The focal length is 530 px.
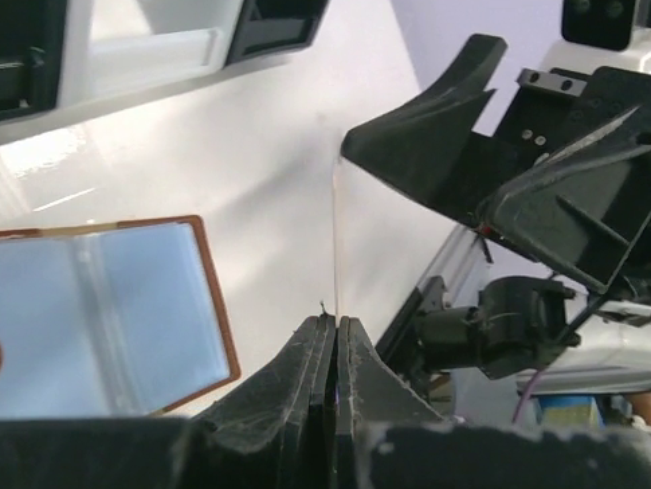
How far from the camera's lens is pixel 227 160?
0.366 m

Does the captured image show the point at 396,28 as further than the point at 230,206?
Yes

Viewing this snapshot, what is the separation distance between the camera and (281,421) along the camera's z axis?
7.3cm

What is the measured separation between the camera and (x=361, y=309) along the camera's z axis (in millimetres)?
471

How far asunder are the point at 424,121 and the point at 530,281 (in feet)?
0.874

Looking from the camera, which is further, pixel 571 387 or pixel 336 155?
pixel 571 387

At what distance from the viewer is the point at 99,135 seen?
287 mm

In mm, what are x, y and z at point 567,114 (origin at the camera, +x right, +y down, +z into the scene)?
(122, -66, 261)

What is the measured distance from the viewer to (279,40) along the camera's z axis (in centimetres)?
39.2

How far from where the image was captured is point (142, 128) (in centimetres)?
31.1

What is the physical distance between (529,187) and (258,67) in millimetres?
284

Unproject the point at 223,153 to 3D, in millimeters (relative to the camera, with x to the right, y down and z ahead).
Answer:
(-69, -61, 363)

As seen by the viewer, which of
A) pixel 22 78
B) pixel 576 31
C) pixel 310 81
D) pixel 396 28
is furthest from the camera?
pixel 396 28

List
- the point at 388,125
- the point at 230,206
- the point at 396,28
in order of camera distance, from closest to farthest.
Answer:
the point at 388,125, the point at 230,206, the point at 396,28

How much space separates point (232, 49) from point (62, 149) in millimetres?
119

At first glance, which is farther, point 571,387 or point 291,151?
point 571,387

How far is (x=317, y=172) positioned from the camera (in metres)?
0.455

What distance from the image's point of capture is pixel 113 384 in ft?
0.830

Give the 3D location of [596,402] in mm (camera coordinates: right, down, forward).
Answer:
(463, 269, 857)

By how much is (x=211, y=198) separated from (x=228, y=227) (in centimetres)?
2.3

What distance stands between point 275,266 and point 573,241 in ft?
0.727

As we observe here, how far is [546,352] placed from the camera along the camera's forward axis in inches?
17.11
